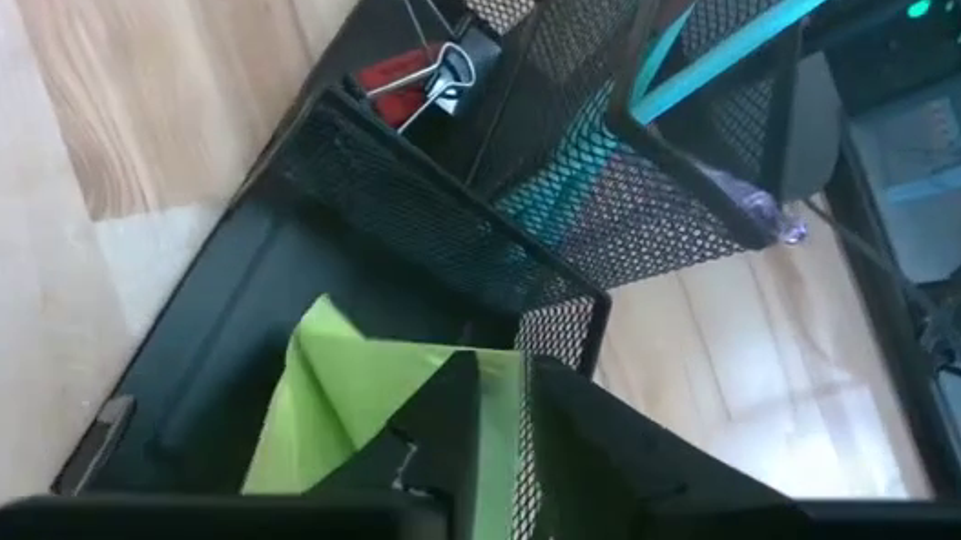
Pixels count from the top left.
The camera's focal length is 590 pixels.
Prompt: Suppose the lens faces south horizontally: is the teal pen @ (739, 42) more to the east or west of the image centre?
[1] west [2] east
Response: 1

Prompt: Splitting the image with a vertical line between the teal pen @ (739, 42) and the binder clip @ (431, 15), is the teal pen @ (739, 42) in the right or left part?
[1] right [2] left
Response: 1

